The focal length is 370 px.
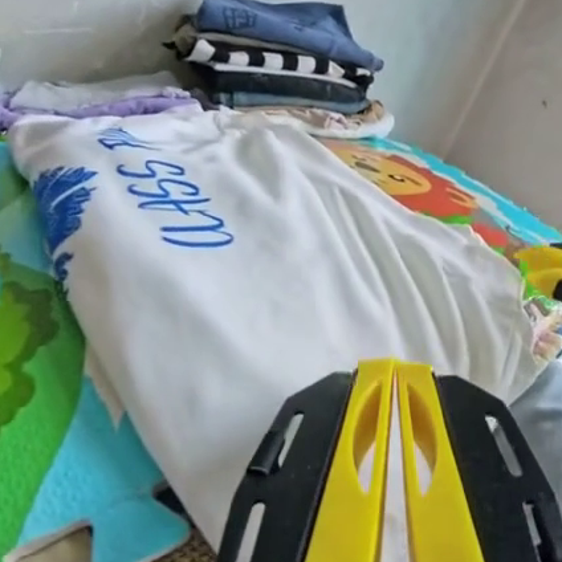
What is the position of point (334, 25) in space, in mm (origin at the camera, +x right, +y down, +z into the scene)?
(97, -743, 976)

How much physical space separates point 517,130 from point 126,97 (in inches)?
75.33

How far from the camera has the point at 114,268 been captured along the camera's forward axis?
0.242m

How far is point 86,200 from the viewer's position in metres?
0.281

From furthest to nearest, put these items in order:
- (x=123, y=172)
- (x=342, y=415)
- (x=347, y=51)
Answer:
(x=347, y=51) → (x=123, y=172) → (x=342, y=415)

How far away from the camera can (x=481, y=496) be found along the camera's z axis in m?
0.059

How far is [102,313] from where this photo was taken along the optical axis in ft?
0.753

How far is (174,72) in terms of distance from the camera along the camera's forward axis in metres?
0.883

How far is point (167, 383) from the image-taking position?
0.200m

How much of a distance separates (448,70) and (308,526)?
2.181 metres

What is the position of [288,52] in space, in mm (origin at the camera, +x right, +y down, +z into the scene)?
(-17, -541, 834)

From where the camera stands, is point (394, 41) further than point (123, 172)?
Yes

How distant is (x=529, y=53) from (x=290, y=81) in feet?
5.390

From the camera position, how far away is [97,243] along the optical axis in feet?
0.837

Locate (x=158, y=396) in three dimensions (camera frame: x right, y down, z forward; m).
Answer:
(-0.068, 0.058, 0.196)

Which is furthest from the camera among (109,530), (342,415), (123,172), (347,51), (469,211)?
(347,51)

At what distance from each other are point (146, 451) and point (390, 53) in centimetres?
175.9

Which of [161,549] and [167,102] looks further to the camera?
[167,102]

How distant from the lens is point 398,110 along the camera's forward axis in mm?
1716

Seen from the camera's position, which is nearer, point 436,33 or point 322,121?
point 322,121

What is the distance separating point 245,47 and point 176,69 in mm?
191

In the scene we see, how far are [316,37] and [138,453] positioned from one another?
0.939 m

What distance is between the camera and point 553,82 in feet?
4.939
